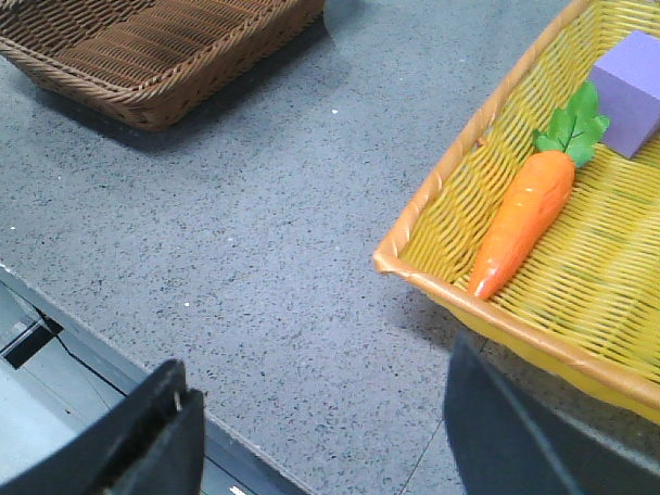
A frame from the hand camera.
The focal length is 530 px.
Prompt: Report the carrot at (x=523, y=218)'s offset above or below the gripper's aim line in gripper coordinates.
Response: In the gripper frame, the vertical correction needed to align with the carrot at (x=523, y=218) is 1.4 inches down.

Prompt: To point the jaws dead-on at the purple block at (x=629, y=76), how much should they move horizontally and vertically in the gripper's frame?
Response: That's 8.9 inches to the right and 2.0 inches up.

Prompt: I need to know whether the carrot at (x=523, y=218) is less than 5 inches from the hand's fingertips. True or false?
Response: false

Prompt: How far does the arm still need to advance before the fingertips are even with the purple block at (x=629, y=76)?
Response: 12.4 inches along the approach axis.

